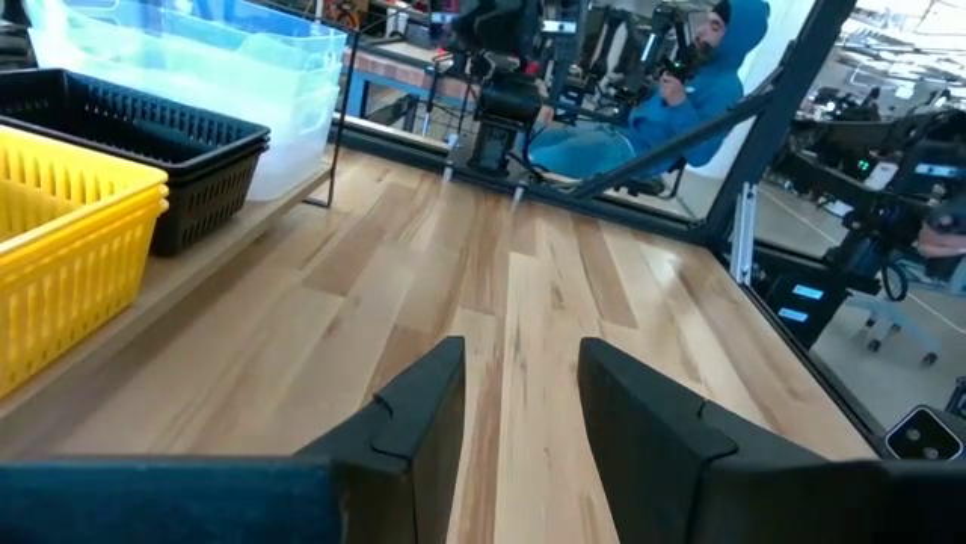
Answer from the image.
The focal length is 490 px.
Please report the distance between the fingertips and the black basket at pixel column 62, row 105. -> 41.5 centimeters.
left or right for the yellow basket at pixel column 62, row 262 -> Left.
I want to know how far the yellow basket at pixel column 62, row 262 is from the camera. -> 18.8 centimeters.
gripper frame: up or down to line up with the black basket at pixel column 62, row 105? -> Up.
